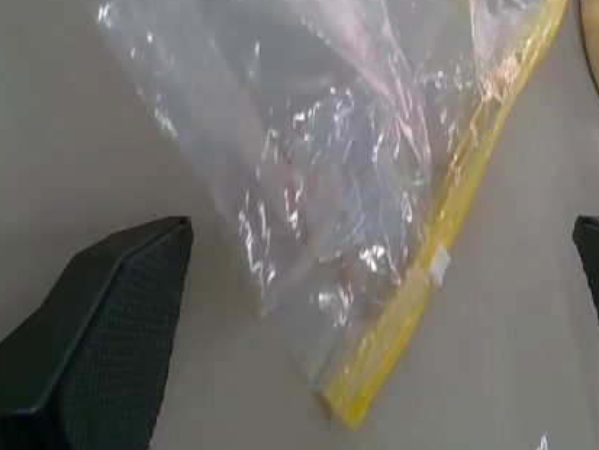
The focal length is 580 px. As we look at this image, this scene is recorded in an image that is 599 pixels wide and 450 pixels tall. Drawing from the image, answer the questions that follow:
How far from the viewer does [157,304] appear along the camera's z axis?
0.085m

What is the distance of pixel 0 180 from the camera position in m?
0.079

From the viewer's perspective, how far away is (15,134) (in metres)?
0.081

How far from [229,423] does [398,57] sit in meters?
0.094

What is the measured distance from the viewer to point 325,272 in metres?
0.119

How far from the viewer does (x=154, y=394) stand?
84 mm

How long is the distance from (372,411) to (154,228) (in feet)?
0.230

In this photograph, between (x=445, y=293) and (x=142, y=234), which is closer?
(x=142, y=234)

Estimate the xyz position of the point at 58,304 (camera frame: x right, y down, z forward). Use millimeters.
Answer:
(-29, 9, 70)

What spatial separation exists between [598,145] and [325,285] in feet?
0.796

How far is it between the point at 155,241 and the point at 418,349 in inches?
3.29

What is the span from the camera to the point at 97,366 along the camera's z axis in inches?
2.60

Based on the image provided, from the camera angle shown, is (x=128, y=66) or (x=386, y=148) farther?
(x=386, y=148)

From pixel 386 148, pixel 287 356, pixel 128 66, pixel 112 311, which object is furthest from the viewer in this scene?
pixel 386 148

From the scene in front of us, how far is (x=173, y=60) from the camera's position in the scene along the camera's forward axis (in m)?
0.094

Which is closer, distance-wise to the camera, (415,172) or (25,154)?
(25,154)

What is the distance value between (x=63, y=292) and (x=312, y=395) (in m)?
0.060

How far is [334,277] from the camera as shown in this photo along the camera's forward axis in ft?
0.397

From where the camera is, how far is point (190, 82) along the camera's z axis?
0.096 m

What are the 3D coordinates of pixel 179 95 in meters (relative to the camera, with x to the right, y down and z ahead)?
(-0.020, -0.021, 0.095)

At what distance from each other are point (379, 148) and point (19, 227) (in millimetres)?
80

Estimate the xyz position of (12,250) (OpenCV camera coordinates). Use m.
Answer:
(-0.039, 0.003, 0.079)

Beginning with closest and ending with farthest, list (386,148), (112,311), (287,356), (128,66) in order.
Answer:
(112,311), (128,66), (287,356), (386,148)
